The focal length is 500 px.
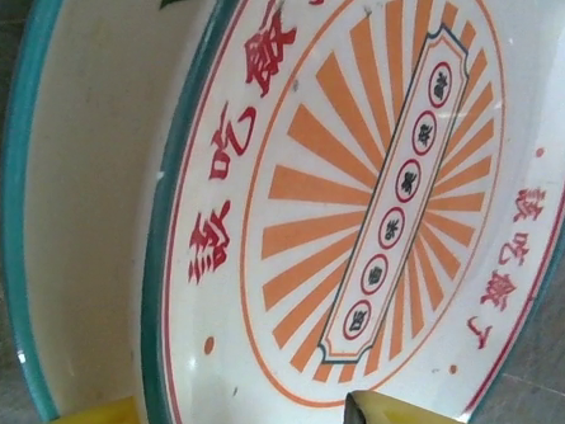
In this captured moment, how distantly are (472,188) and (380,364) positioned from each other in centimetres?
6.1

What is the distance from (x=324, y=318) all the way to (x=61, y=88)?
0.255ft

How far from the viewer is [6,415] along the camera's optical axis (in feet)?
0.307

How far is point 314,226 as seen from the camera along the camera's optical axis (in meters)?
0.107

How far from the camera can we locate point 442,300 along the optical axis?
164 mm

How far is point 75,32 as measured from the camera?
0.067 m

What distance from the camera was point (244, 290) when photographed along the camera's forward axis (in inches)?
3.69

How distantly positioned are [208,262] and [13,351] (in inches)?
1.78

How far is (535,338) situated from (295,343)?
0.222 m

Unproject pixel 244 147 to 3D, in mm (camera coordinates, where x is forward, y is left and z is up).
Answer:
(84, 7, 11)

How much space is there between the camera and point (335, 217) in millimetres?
112

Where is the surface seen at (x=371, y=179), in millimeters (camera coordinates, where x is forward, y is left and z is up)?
(118, -20, 7)

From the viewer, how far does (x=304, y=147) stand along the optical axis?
9.8 centimetres

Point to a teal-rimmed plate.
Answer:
(81, 183)

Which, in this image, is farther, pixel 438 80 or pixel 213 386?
pixel 438 80

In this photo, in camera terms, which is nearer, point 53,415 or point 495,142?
point 53,415

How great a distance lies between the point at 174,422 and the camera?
76mm

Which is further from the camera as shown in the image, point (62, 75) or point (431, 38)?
point (431, 38)

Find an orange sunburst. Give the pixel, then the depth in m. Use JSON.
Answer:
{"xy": [319, 187], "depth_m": 0.105}
